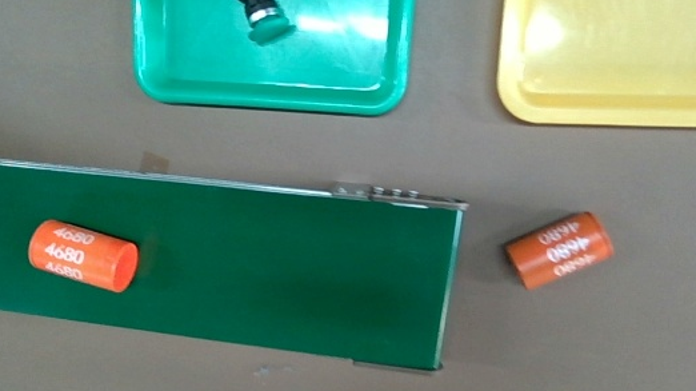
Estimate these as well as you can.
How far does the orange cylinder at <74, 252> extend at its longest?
0.098 metres
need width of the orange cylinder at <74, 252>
0.044 metres
